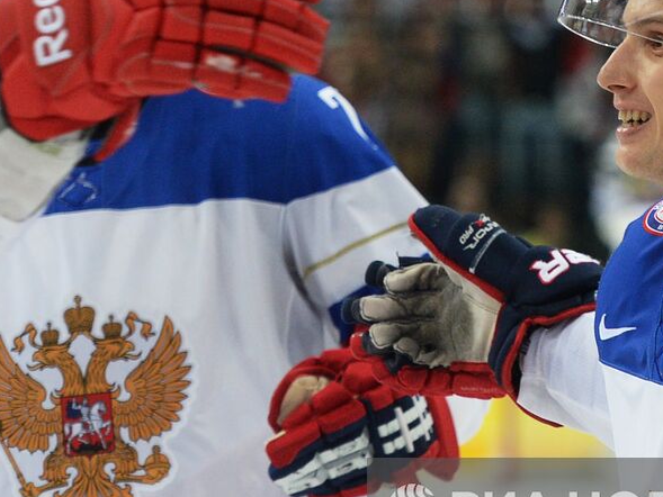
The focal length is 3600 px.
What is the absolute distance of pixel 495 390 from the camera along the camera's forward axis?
5722 mm

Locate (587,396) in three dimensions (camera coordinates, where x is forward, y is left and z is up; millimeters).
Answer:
(5518, -392, -227)

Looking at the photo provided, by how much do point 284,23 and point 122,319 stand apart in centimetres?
202

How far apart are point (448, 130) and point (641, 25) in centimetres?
1297

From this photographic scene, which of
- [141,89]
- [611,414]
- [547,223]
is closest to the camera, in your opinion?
[141,89]

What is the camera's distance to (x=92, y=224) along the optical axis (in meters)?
5.79

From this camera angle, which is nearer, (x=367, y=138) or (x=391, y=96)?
(x=367, y=138)

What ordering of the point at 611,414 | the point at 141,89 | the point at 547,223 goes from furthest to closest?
the point at 547,223, the point at 611,414, the point at 141,89

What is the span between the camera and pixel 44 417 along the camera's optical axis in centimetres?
580

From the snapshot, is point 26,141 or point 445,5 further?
point 445,5

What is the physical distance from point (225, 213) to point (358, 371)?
1.21 feet

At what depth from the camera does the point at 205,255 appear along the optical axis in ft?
18.9

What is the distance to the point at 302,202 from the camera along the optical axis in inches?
229

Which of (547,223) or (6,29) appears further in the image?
(547,223)

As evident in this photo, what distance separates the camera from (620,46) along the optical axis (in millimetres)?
5260

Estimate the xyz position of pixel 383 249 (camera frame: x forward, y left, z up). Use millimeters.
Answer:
(5808, -84, -1)

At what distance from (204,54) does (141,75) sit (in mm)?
81

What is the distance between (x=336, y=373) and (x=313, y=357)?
21 cm

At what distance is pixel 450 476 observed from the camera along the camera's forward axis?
6.02m

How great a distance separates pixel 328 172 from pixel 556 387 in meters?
0.53

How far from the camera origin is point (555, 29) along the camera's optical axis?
1934 centimetres

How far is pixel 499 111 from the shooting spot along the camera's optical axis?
1852 cm

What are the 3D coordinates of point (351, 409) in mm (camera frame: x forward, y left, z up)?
(5553, -31, -249)
